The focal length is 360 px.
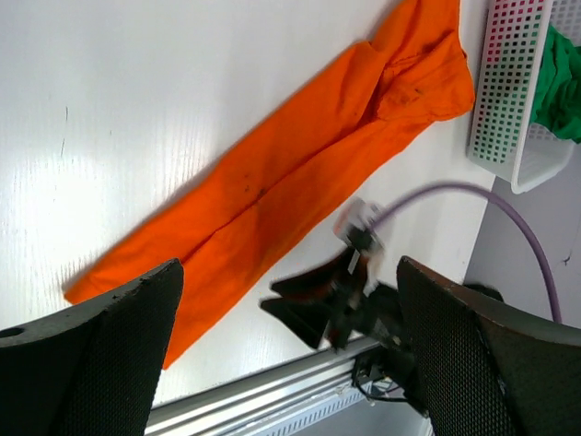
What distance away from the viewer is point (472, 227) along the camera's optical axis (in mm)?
767

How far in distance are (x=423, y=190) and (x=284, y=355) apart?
1.156 feet

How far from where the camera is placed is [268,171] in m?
0.403

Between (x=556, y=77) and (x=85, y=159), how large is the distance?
2.457 ft

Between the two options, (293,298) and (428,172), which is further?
(428,172)

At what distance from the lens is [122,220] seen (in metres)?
0.331

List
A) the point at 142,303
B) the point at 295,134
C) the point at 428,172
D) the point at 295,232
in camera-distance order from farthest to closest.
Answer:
the point at 428,172, the point at 295,232, the point at 295,134, the point at 142,303

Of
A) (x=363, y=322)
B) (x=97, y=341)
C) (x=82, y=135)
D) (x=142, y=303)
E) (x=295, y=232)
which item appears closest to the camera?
(x=97, y=341)

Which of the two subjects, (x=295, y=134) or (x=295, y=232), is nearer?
(x=295, y=134)

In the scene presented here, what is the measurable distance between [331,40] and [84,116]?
272mm

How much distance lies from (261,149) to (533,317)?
0.332 m

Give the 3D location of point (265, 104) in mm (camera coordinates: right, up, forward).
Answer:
(-27, 121, 380)

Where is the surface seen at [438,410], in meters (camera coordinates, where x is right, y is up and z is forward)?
(0.044, -0.057, 0.105)

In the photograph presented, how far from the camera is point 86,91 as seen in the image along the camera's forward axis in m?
0.282

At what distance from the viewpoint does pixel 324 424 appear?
2.132ft

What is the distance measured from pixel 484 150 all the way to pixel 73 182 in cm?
61.7

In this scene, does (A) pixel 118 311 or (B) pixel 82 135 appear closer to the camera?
(A) pixel 118 311

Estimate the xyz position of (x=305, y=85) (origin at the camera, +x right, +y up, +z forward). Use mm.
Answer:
(16, 150, 403)

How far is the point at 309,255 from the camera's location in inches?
19.47

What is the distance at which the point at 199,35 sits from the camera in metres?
0.319

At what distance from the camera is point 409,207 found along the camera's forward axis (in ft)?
1.972

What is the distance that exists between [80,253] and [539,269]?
857 millimetres

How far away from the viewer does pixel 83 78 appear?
278 mm
